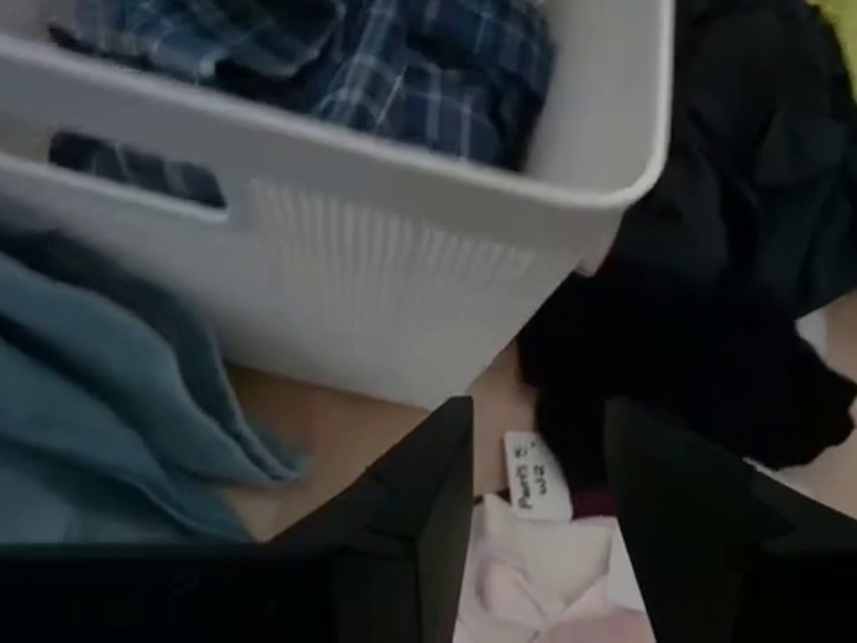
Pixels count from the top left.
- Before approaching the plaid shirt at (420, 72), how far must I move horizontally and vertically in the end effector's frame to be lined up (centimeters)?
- left: 4.5 cm, up: 7.7 cm
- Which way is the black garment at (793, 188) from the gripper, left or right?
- right
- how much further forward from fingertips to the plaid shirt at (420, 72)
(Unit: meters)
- around 0.211 m
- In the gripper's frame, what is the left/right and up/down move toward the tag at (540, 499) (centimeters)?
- right: 1.6 cm, down: 13.8 cm
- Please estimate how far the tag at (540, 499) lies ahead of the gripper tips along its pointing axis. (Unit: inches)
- around 6.5 in
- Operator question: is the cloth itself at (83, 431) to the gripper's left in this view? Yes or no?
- yes
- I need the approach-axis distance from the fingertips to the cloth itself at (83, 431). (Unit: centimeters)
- around 10.1 cm
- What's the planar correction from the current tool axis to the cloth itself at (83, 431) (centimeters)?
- left: 17.1 cm, down: 6.0 cm
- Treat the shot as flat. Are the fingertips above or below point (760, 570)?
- above
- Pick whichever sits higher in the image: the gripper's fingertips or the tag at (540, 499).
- the gripper's fingertips
